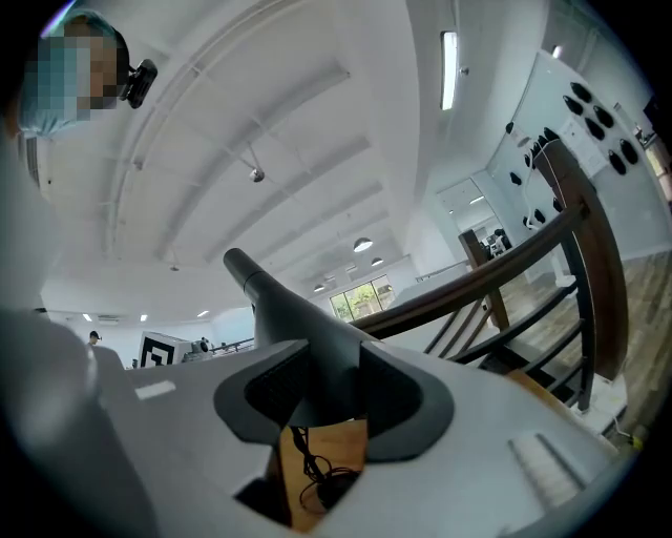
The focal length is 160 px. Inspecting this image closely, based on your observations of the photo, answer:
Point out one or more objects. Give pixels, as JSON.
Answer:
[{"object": "thin cable", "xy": [312, 467]}]

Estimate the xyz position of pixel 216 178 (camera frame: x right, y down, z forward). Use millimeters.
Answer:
(-1894, -1412, 2085)

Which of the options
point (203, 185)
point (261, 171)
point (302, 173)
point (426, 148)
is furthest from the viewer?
point (302, 173)

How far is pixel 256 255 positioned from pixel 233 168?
3392 millimetres

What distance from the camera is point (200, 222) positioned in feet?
9.550

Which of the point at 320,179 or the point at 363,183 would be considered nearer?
the point at 320,179

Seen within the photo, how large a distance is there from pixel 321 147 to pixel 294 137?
0.587 m

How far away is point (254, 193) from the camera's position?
2.981 m

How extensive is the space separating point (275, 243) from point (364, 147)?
381.5 cm

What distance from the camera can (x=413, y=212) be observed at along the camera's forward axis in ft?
9.302

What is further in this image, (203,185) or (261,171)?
(203,185)

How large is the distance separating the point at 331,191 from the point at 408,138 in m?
2.636

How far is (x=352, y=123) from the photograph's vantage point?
2243 millimetres

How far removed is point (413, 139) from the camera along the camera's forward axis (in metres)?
1.275

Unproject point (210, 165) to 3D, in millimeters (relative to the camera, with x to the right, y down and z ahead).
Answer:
(-1959, -1589, 1941)

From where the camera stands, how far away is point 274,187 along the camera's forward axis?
305.1 centimetres

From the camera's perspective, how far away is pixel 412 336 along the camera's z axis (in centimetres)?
167.1

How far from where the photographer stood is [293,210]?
3.897 meters
